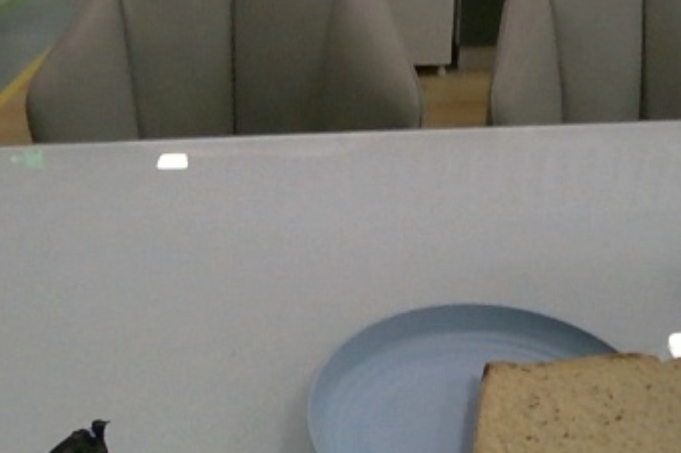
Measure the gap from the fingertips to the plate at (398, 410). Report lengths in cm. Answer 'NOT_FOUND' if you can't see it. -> ~37.8cm.
